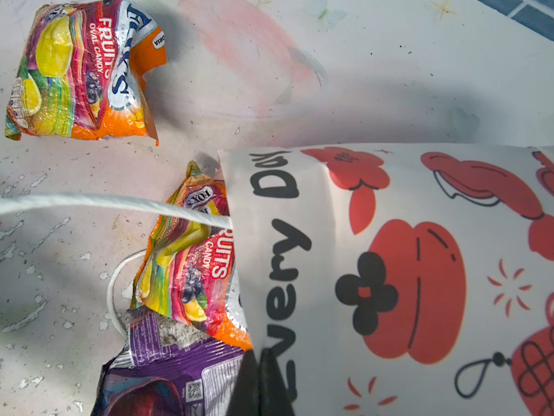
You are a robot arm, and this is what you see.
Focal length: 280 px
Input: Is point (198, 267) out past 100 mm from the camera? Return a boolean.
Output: true
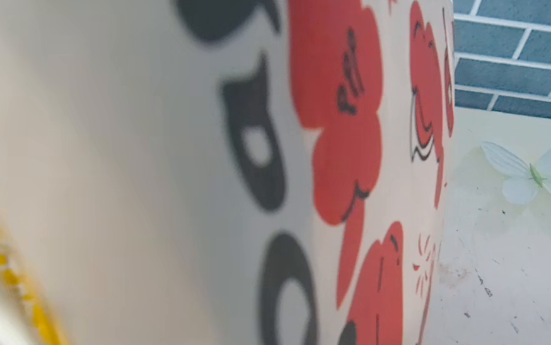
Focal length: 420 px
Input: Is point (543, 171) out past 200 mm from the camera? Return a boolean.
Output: true
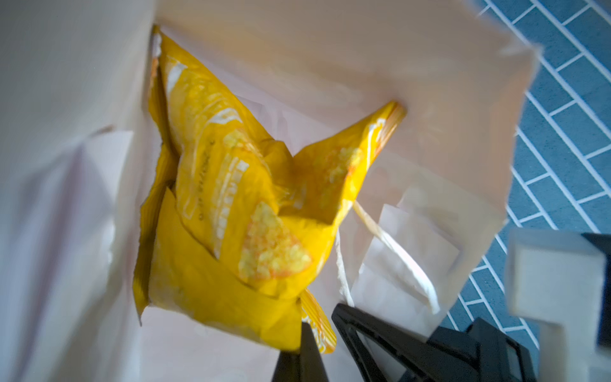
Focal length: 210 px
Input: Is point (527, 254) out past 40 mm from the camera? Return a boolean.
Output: true
